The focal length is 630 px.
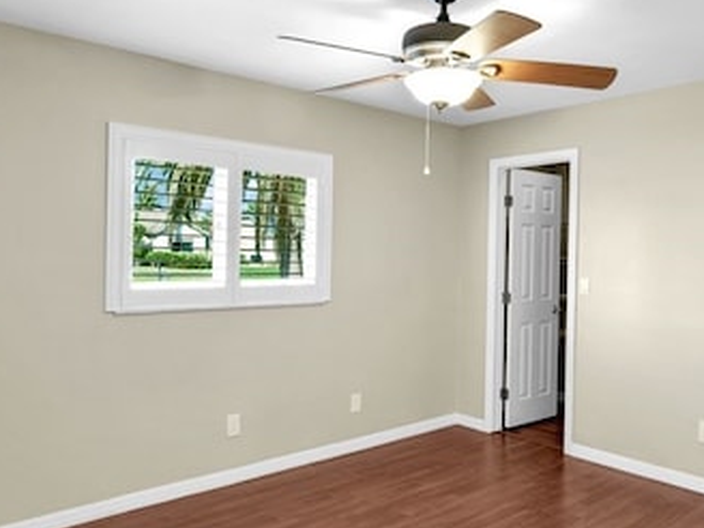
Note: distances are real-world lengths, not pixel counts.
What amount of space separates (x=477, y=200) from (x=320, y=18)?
255cm

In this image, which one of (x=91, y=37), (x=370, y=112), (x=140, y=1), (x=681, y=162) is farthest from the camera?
(x=370, y=112)

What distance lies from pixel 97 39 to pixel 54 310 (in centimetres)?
139

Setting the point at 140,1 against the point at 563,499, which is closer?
the point at 140,1

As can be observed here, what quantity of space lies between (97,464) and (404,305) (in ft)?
7.83

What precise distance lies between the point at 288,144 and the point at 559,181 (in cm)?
254

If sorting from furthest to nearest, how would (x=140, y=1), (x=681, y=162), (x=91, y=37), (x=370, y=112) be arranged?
(x=370, y=112) → (x=681, y=162) → (x=91, y=37) → (x=140, y=1)

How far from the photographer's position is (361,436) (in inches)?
180

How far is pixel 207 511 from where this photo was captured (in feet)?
11.5

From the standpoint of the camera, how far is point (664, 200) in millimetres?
3919

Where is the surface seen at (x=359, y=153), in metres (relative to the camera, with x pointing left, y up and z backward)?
(-0.06, 0.79, -4.51)

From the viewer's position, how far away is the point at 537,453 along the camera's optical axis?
4.46 meters

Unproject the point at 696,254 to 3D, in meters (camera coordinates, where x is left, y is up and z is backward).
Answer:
(-2.12, 0.06, -3.77)

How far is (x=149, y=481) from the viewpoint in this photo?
3.57 m

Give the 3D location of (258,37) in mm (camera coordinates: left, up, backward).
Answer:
(457, 1126, -3163)

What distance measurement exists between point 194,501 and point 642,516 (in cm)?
250

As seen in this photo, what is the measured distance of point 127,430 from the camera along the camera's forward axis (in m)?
3.48

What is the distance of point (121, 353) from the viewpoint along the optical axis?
3458 millimetres

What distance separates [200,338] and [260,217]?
0.83 metres

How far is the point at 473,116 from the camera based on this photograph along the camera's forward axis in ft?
15.7

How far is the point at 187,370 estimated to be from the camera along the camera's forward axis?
12.2ft

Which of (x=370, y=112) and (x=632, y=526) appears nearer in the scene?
(x=632, y=526)

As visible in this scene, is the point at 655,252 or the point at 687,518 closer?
the point at 687,518
